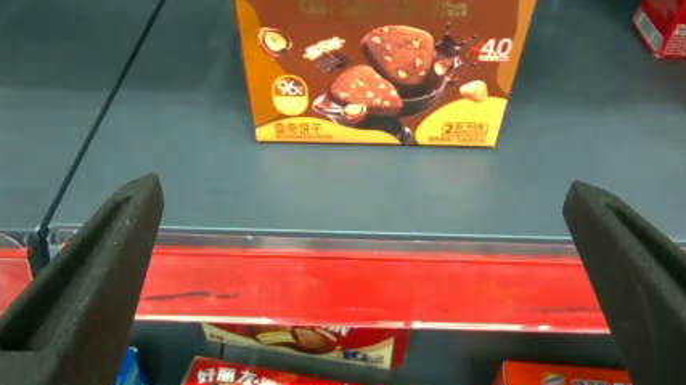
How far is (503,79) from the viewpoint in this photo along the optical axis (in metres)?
0.267

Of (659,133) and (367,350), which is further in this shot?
(367,350)

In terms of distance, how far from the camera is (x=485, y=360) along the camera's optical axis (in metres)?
0.654

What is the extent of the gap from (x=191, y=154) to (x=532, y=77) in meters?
0.226

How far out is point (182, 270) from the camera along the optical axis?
0.846ft

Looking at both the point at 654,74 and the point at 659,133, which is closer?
the point at 659,133

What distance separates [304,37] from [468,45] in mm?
78

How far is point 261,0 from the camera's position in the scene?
0.792 feet

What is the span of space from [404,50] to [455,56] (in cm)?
2.5

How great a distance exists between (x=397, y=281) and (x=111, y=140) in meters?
0.189

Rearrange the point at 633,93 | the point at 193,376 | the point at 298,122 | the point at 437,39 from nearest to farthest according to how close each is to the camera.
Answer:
the point at 437,39 → the point at 298,122 → the point at 633,93 → the point at 193,376

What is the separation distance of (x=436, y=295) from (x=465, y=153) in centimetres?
8.7

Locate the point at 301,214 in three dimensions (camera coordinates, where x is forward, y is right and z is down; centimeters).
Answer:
(26.7, -2.1, 1.1)

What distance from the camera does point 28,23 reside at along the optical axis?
1.356 feet

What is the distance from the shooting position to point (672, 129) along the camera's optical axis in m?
0.316

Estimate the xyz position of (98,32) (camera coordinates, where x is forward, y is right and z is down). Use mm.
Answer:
(400, -187, -122)

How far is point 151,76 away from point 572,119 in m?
0.274

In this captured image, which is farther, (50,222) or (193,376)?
(193,376)

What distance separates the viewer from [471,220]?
263 mm

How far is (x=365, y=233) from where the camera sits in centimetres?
25.8

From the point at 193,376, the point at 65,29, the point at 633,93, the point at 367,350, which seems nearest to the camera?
the point at 633,93

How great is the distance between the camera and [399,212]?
10.53 inches

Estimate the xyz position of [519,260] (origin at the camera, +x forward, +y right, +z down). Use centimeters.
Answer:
(25.2, 8.4, 3.3)
